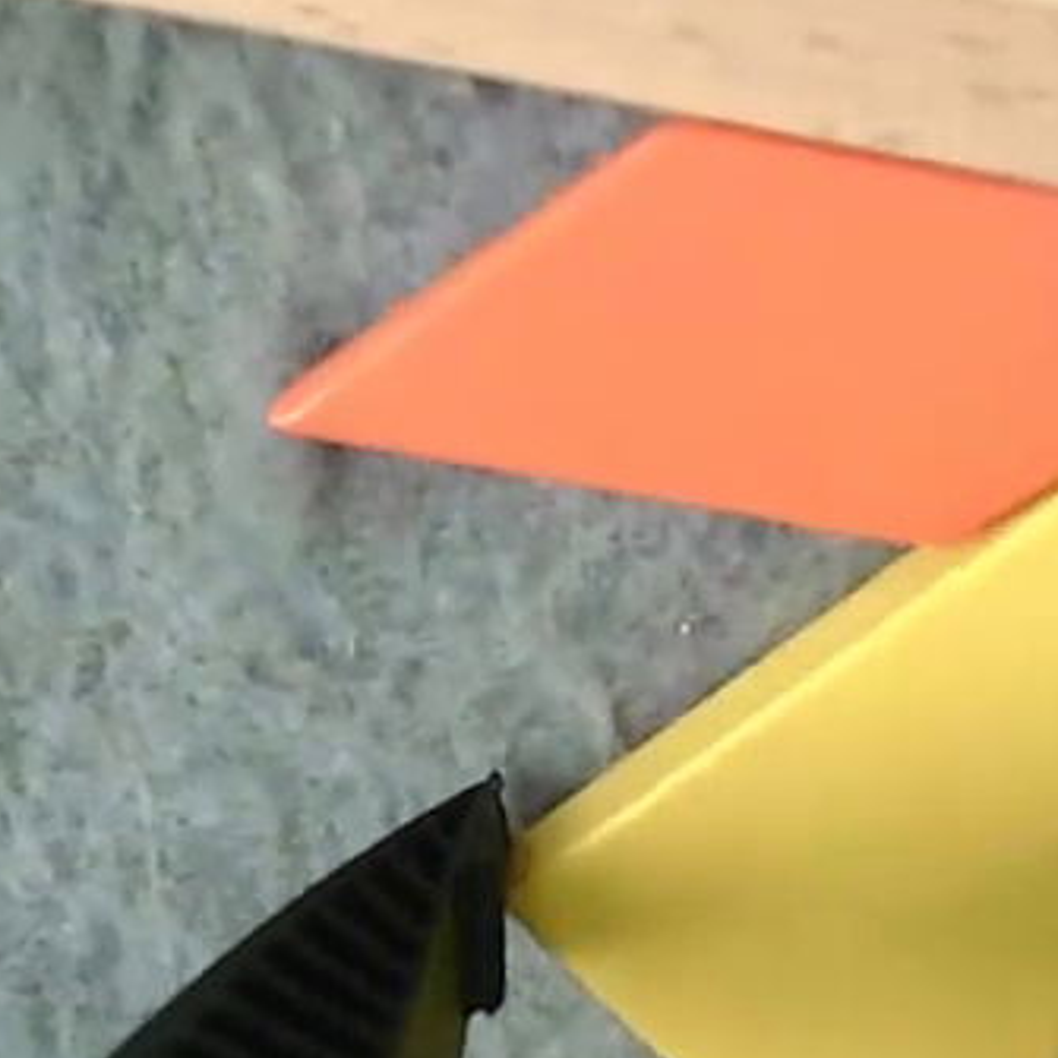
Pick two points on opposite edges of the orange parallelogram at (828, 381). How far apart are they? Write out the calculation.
Actual size ≈ 2.5 cm
Edges: (803, 524), (870, 155)
Size in pixels = sqrt((870 - 803)^2 + (524 - 155)^2) = 375 px
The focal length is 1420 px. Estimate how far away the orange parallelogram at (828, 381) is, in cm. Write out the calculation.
Depth = focal length * actual size / size in pixels = 1420 * 2.5 / 375 = 9.5 cm
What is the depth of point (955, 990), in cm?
11.8
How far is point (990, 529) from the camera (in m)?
0.10
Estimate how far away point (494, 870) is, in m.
0.11
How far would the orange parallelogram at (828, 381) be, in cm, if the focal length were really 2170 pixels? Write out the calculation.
Depth = focal length * actual size / size in pixels = 2170 * 2.5 / 375 = 14.5 cm
